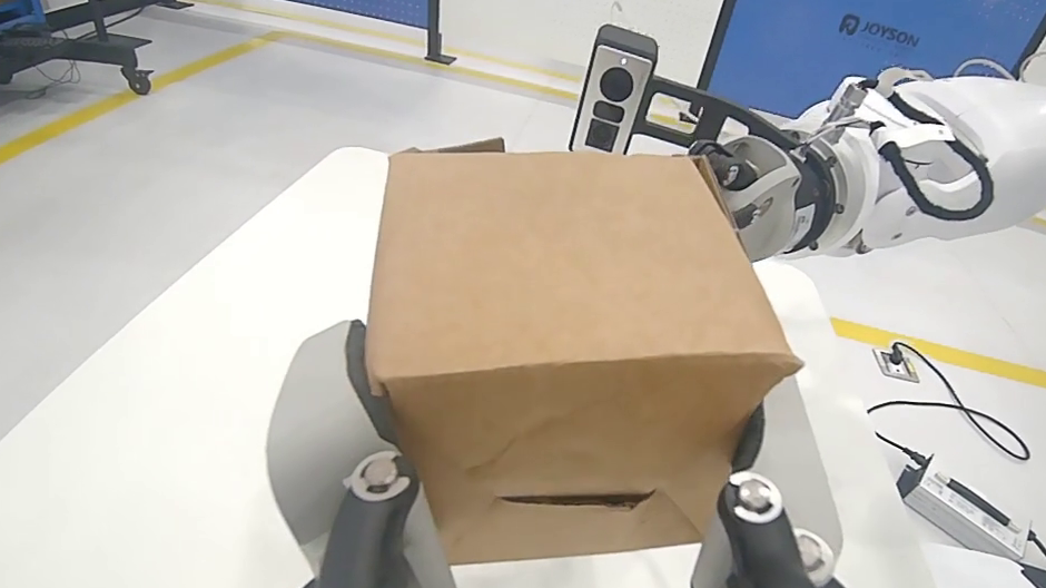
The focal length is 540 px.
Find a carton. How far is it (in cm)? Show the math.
Position in the image: (562, 302)
Endpoints: (367, 358), (792, 352)
Apparent size = sqrt((792 - 367)**2 + (358 - 352)**2) = 425 px
Real size ~ 7.8 cm
Depth = focal length * real size / apparent size = 540 * 7.8 / 425 = 9.9 cm
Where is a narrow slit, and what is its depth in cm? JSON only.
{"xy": [574, 501], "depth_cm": 12.4}
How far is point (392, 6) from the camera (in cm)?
268.3
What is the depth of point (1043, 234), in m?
2.69
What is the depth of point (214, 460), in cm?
31.1
